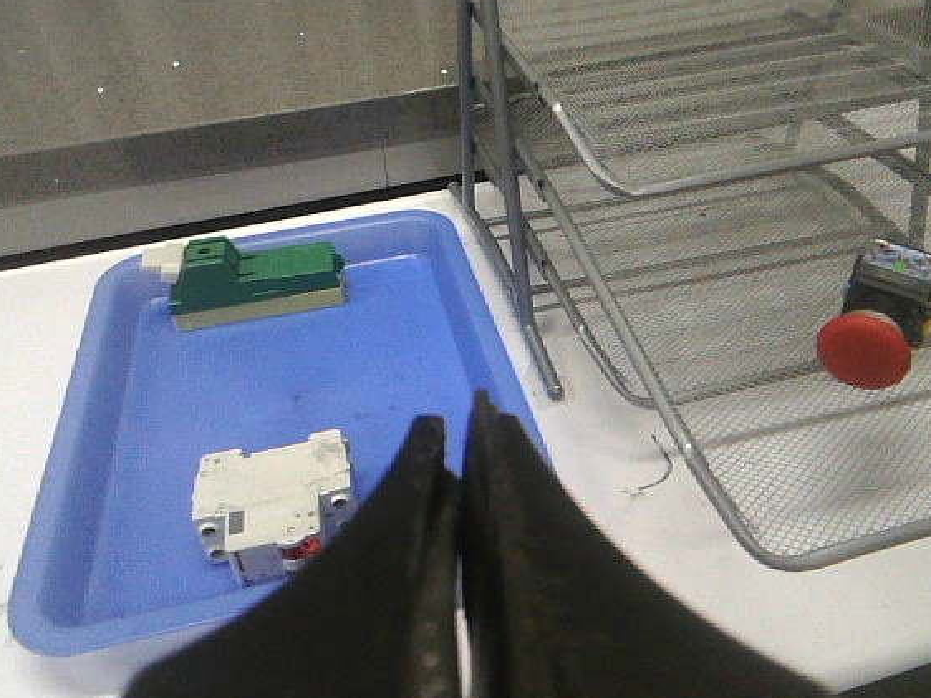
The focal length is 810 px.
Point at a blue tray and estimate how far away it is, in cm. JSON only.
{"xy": [115, 569], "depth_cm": 41.3}
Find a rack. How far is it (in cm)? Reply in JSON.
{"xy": [704, 110], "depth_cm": 44.9}
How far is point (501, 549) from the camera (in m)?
0.082
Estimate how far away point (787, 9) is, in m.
0.562
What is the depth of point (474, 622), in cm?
9.8
